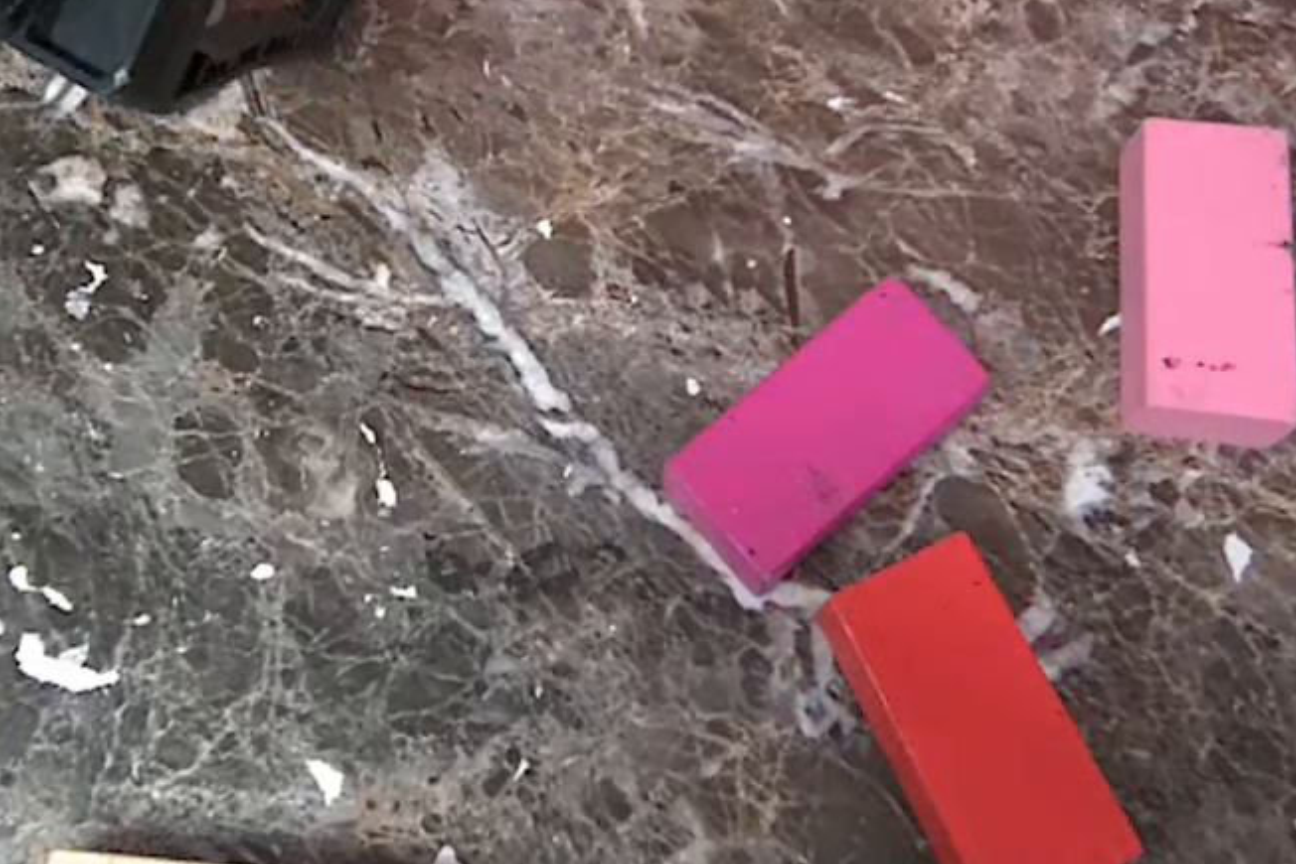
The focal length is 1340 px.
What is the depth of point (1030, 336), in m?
0.279
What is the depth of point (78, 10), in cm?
22.3
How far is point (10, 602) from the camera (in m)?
0.272
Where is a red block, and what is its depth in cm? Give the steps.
Pixel: (1002, 779)
Edges: (899, 773), (1054, 692)
Apparent size = √((1054 - 899)² + (773 - 692)²) = 175 px
True size ≈ 3.2 cm
Depth = focal length × true size / apparent size = 1340 × 3.2 / 175 = 24.5 cm
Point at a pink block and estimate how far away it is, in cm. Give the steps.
Pixel: (843, 416)
Edges: (708, 534), (943, 326)
Apparent size = √((943 - 708)² + (534 - 326)²) = 314 px
True size ≈ 6.2 cm
Depth = focal length × true size / apparent size = 1340 × 6.2 / 314 = 26.5 cm
